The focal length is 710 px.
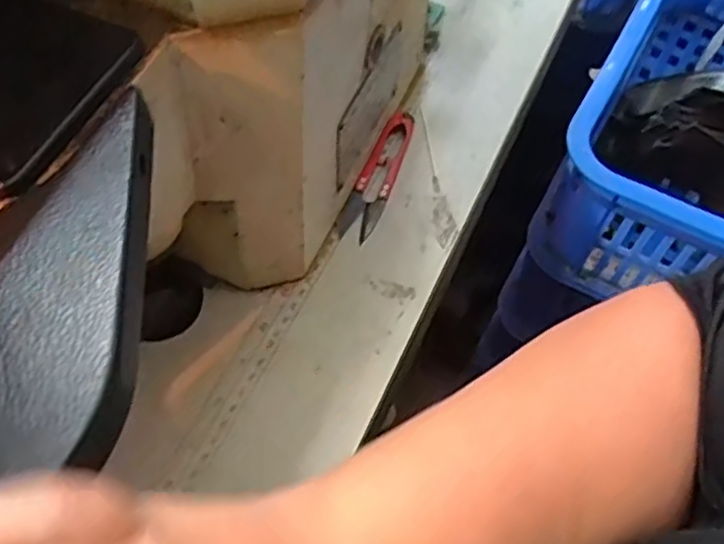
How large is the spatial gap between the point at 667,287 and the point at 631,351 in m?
0.043

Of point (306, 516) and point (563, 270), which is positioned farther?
point (563, 270)

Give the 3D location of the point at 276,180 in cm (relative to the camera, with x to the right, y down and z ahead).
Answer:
(-4.2, -4.5, 35.2)

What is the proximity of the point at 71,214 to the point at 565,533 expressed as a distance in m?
0.193

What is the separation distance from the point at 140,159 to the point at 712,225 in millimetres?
403

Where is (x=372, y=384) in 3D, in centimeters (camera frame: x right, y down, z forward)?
(0.6, 6.3, 40.1)

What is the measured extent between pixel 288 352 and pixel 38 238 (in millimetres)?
201

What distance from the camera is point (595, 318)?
0.297m

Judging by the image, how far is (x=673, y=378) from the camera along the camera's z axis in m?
0.267

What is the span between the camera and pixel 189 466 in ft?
1.228

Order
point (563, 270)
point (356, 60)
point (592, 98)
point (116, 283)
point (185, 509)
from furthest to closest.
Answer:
point (563, 270) > point (592, 98) > point (356, 60) > point (116, 283) > point (185, 509)

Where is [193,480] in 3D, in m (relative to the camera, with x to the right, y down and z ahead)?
(-0.088, 0.108, 0.370)

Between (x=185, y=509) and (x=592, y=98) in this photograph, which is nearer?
(x=185, y=509)

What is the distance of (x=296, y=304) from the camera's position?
42.1cm

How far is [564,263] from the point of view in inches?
24.83

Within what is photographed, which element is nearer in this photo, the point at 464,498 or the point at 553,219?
the point at 464,498

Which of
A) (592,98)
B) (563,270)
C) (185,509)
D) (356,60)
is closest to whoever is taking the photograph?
(185,509)

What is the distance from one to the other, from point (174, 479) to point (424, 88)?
0.312 meters

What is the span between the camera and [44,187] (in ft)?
0.762

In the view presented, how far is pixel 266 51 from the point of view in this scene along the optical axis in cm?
28.5

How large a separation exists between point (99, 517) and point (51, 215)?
103 mm

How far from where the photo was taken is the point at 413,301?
1.391ft

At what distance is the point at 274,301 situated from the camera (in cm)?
42.2
